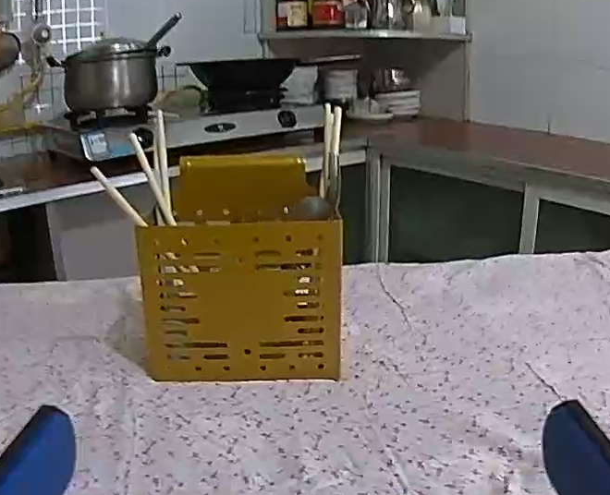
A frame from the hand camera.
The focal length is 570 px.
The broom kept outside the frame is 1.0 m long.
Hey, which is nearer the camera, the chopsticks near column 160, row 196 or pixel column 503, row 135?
the chopsticks near column 160, row 196

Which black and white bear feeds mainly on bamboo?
The giant panda

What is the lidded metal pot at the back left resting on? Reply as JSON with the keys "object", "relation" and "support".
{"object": "lidded metal pot", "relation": "on", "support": "stove"}

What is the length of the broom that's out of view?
The broom is 1.0 m long.

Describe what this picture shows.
A yellow perforated caddy holding chopsticks and other utensils stands on a floral cloth, with a kitchen counter, stove and cookware behind it.

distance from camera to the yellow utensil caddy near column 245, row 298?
422 mm

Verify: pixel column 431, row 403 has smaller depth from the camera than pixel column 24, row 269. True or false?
true

